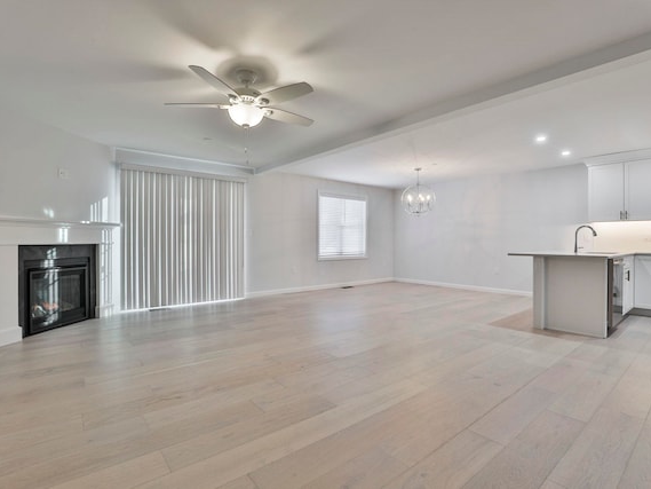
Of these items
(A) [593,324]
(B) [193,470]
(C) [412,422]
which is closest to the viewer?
(B) [193,470]

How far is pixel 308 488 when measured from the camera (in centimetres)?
148

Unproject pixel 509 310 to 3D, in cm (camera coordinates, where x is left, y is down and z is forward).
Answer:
(-289, 104, 525)

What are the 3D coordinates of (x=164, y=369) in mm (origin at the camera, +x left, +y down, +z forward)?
(1381, 1069, 2884)

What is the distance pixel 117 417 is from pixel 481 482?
6.83 ft

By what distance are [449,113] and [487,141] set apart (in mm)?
1706

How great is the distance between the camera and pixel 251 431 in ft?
6.37

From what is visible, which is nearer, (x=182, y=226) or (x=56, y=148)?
(x=56, y=148)

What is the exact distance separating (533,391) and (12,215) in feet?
17.3

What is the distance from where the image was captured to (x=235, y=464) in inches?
65.1

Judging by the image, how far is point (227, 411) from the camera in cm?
217

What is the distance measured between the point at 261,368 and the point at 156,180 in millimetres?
4077

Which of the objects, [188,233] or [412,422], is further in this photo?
[188,233]

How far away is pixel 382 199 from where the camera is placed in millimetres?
9102

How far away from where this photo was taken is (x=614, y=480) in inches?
60.7

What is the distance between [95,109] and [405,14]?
11.2 feet

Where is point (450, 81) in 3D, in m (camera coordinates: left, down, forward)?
(-1.13, -1.47, 3.05)

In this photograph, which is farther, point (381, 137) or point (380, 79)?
point (381, 137)

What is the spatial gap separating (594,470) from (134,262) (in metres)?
5.78

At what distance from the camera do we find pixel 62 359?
3.15 m

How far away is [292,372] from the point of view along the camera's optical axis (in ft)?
9.17

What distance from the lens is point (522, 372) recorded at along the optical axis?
2.79 meters

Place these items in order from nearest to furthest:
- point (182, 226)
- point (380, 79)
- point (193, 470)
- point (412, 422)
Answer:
point (193, 470) → point (412, 422) → point (380, 79) → point (182, 226)
